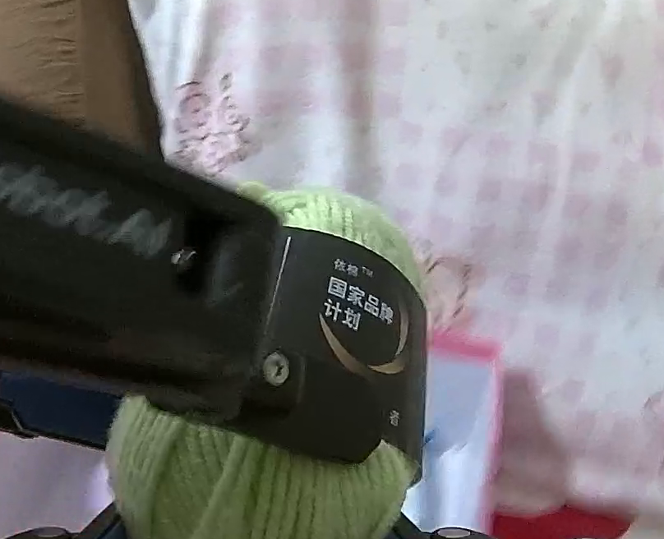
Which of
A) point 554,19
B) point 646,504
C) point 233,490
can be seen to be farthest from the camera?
point 646,504

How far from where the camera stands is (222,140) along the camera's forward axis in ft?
1.293

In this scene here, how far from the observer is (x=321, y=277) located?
12.9 centimetres

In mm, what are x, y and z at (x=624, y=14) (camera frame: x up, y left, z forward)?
(149, -169, 302)

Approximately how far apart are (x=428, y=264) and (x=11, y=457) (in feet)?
0.941

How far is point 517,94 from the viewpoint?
33.5 cm

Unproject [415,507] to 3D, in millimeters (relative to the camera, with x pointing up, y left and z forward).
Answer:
(-144, -54, 360)

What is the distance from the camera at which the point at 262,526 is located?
0.104m

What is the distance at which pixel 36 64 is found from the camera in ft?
1.306

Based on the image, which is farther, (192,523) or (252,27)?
(252,27)

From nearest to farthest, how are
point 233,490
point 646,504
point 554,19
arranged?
point 233,490 < point 554,19 < point 646,504

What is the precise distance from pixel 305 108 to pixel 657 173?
21.2cm

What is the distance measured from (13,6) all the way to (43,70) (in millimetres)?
63

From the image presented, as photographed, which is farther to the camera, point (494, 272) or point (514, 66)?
point (494, 272)

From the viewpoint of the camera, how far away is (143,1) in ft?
1.331

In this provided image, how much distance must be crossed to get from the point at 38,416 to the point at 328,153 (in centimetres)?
27.4

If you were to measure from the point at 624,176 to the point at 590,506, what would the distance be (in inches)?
8.45

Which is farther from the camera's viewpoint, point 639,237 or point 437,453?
point 437,453

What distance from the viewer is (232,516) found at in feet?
0.341

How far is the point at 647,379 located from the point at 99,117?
1.348ft

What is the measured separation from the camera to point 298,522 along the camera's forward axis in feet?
0.348

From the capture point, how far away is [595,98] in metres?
0.321

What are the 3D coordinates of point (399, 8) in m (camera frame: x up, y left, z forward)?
(0.153, -0.043, 0.337)
